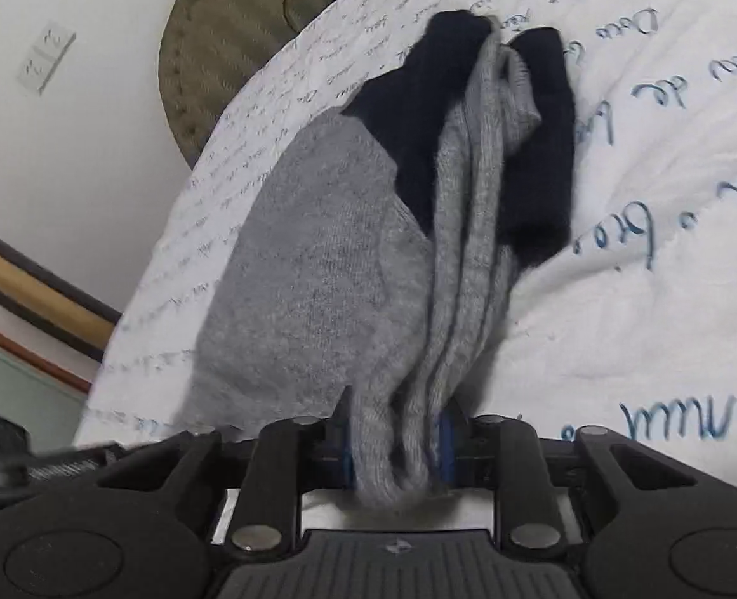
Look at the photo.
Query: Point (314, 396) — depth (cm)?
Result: Estimated at 16.7 centimetres.
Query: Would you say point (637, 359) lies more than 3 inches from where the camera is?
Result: Yes
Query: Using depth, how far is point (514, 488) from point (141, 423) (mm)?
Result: My estimate is 408 millimetres.
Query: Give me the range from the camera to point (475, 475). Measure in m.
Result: Close to 0.092 metres.
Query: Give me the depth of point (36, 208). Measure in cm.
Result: It's about 95.9 centimetres away.
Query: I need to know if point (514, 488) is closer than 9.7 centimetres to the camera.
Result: Yes
